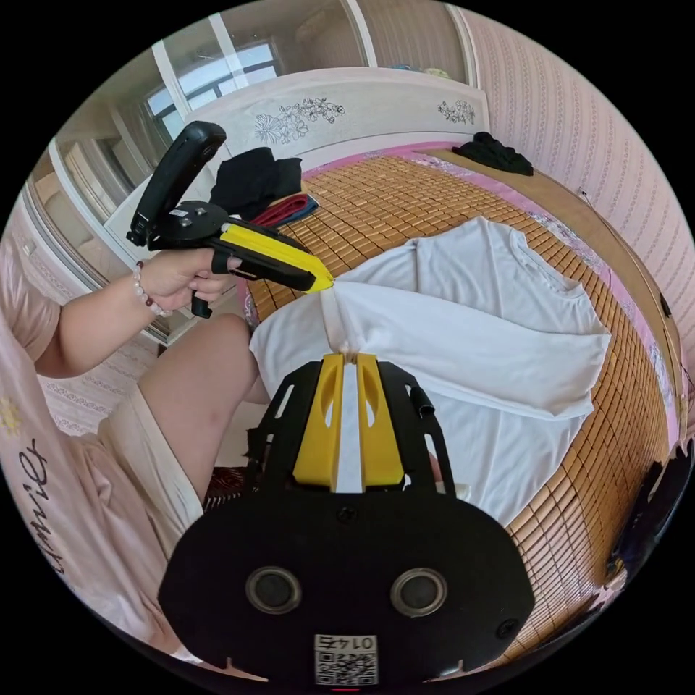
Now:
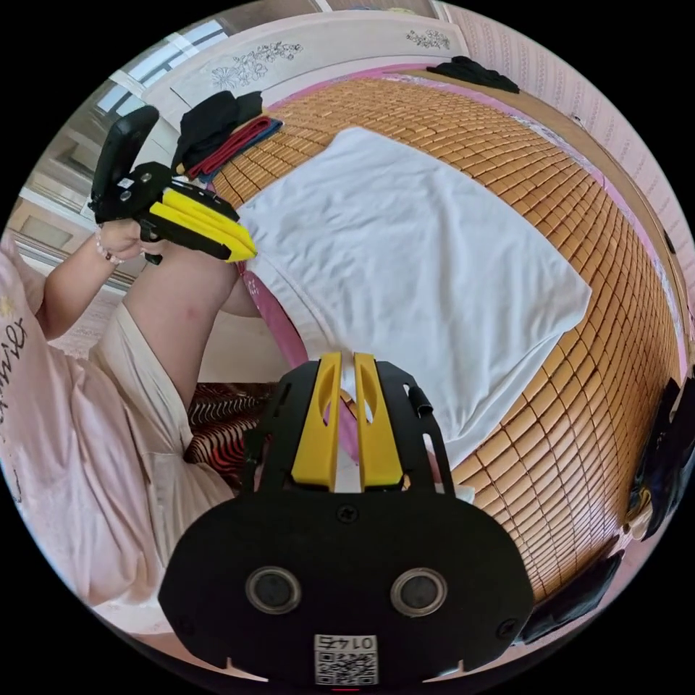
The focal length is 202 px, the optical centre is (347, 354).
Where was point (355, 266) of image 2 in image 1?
hidden
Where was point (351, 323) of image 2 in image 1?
hidden
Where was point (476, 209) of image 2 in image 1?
[500, 365]
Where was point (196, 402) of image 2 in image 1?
[208, 496]
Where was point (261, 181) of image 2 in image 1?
hidden
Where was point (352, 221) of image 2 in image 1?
hidden
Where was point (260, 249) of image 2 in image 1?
hidden
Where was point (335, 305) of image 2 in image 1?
hidden
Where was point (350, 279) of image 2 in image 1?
hidden
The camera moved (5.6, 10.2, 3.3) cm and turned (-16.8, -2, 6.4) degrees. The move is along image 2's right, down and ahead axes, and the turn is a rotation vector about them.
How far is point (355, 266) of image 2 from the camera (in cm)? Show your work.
Match in image 1: hidden, so can't triangulate
Estimated depth: about 20.2 cm
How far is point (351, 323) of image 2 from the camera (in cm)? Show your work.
Match in image 1: hidden, so can't triangulate
Estimated depth: about 19.2 cm
